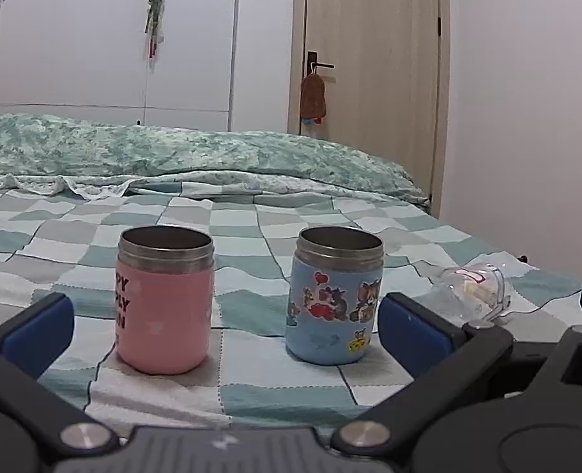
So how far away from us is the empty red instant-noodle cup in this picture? There isn't an empty red instant-noodle cup in this view.
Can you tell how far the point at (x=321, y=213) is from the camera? I'd say 1098 millimeters.
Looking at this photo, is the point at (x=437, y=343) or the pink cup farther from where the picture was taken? The pink cup is farther.
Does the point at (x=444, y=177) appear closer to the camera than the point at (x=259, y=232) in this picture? Nope
